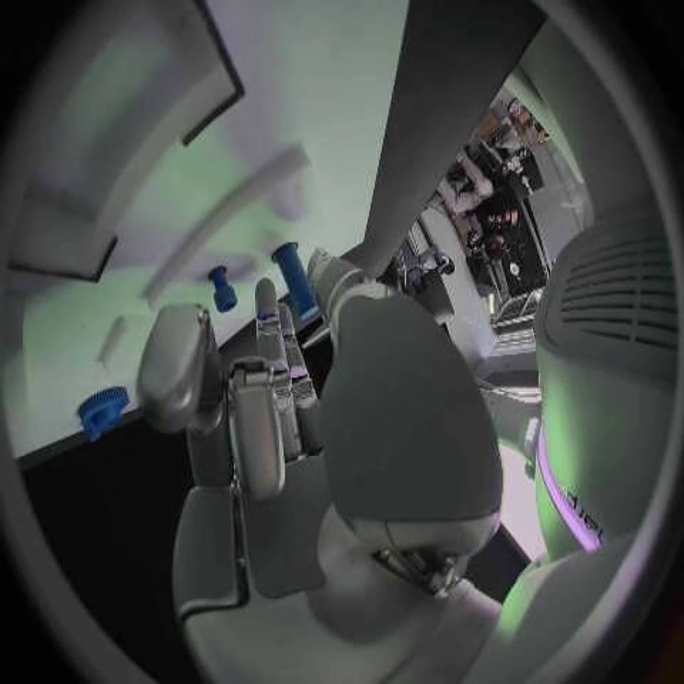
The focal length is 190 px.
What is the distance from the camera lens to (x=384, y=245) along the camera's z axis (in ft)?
1.057

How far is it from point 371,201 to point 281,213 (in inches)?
3.73

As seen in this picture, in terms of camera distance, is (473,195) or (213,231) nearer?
(213,231)

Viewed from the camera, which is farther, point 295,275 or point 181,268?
point 295,275

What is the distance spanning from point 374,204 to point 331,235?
0.160ft

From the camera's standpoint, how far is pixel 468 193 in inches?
66.93

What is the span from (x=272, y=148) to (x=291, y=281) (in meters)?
0.069

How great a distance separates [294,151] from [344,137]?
1.11 inches

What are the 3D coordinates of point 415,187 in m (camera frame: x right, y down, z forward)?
(0.084, -0.134, 0.174)

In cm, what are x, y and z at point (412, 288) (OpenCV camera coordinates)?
(59.6, -33.1, 144.5)

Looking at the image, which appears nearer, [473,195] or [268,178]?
[268,178]

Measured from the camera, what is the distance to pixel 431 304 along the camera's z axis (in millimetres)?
1445

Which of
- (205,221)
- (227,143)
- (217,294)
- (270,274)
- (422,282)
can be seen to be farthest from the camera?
(422,282)

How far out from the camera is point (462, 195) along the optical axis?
178.4 cm

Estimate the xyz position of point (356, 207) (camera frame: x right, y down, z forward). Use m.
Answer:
(0.017, -0.093, 0.153)

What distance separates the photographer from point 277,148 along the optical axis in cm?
6.5

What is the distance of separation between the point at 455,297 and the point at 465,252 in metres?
0.623

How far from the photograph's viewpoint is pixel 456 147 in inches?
5.16

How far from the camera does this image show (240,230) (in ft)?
0.291

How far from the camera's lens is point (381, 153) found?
103mm

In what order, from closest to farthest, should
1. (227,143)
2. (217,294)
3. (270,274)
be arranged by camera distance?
1. (227,143)
2. (217,294)
3. (270,274)

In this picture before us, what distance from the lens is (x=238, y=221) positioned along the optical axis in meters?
0.083

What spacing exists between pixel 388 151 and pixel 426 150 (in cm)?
4.9
